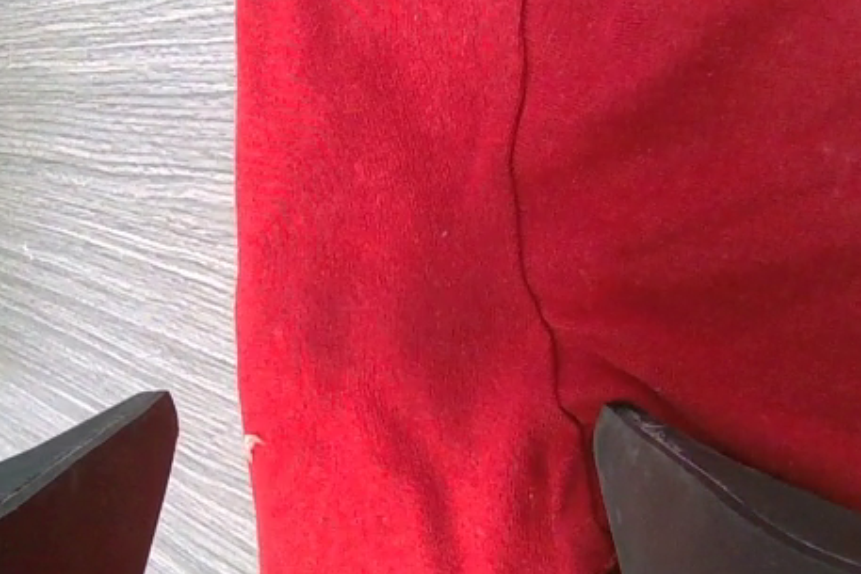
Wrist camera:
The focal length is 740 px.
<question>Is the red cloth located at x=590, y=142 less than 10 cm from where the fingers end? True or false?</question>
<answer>true</answer>
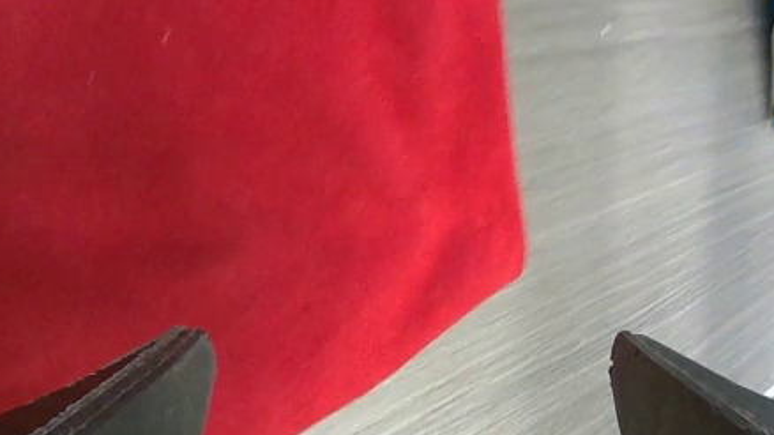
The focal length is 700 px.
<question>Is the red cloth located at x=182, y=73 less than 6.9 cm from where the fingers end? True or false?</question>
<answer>false</answer>
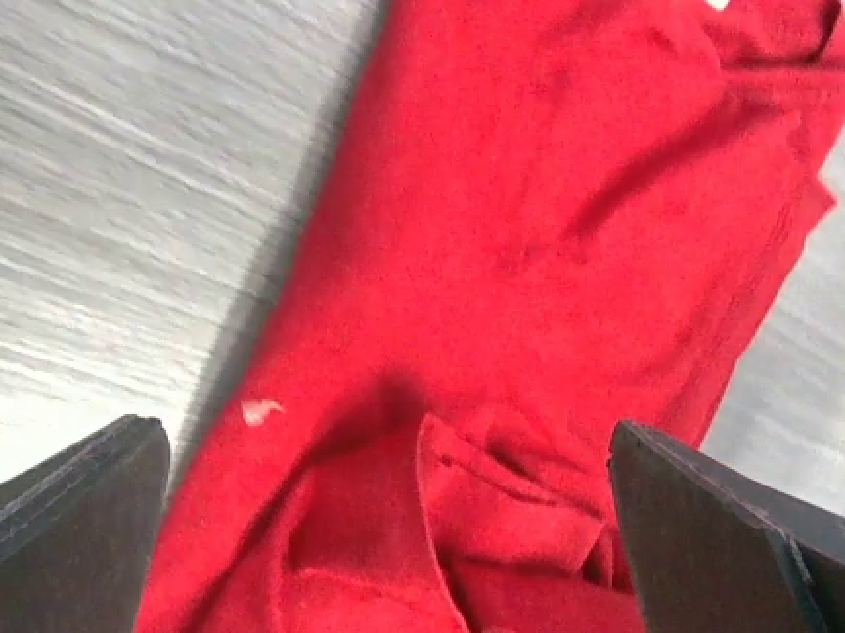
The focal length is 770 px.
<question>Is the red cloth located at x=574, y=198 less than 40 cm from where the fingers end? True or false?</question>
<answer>true</answer>
